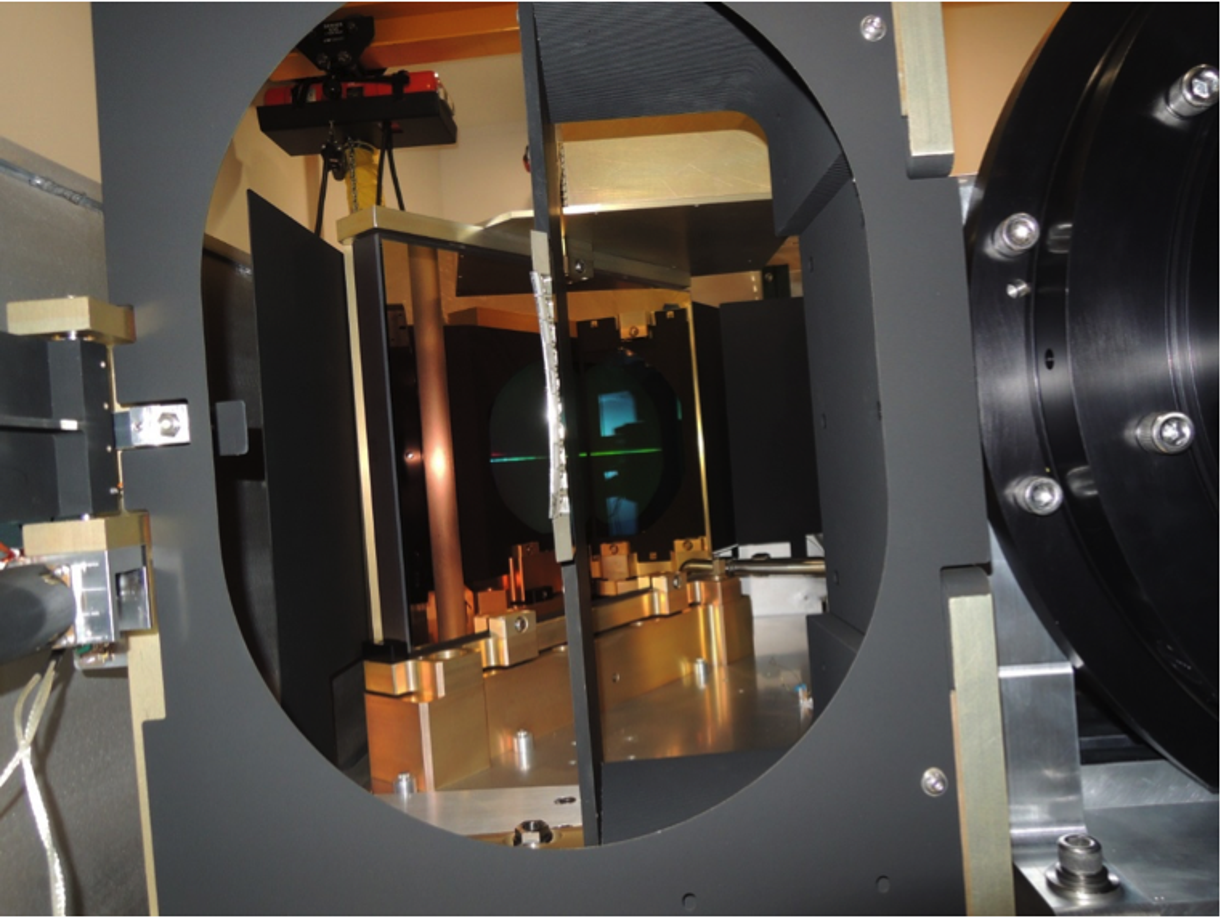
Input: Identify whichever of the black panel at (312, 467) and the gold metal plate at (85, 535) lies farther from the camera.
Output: The black panel
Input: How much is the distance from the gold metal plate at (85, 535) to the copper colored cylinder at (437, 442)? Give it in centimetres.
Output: 26.8cm
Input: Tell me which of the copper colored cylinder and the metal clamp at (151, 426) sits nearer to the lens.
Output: The metal clamp
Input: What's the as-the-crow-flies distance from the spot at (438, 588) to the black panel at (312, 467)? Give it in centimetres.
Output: 10.0cm
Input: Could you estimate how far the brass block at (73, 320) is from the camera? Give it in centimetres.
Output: 44.8cm
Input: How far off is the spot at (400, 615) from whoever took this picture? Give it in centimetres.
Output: 67.9cm
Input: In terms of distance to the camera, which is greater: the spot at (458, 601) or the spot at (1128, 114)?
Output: The spot at (458, 601)
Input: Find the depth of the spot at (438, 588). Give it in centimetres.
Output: 69.4cm
